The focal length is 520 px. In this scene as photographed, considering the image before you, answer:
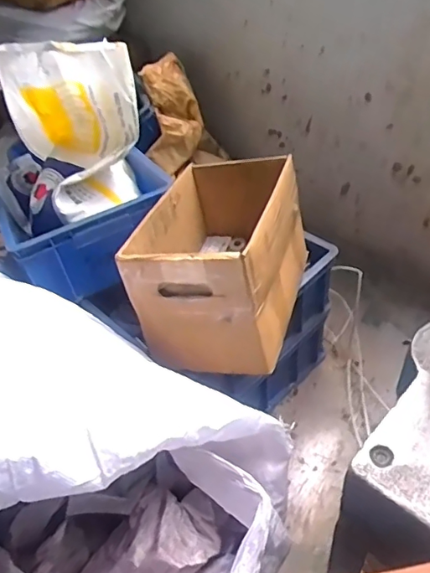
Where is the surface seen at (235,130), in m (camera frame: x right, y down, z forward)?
(0.056, -0.436, 1.446)

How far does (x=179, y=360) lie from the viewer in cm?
79.0

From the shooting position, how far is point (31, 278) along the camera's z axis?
2.792ft

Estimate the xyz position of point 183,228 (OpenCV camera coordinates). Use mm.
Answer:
(-54, -99, 885)

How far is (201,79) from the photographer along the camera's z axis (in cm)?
142.8

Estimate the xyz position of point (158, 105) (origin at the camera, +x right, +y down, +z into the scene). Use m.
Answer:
(-0.128, -0.407, 1.168)

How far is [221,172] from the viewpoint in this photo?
0.923m

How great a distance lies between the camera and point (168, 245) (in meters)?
0.842

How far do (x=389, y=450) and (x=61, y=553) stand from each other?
1.250ft

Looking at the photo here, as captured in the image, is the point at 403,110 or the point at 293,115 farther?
the point at 293,115

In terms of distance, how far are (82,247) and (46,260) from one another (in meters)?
0.061

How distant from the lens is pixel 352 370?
107.6cm

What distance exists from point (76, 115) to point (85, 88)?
0.077 metres

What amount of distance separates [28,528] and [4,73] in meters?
0.693

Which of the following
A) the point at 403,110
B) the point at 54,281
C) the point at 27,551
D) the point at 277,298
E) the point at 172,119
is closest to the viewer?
the point at 27,551

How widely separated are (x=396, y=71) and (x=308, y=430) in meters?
0.732

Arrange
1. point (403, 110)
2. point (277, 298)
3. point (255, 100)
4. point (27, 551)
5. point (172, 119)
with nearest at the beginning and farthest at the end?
point (27, 551), point (277, 298), point (403, 110), point (172, 119), point (255, 100)

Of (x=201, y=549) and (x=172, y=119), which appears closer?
(x=201, y=549)

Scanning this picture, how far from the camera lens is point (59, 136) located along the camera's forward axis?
988 millimetres

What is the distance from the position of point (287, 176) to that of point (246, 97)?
603 mm

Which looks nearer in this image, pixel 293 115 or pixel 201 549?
pixel 201 549

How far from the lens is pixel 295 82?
122.6 centimetres

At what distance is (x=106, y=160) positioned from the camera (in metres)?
0.912
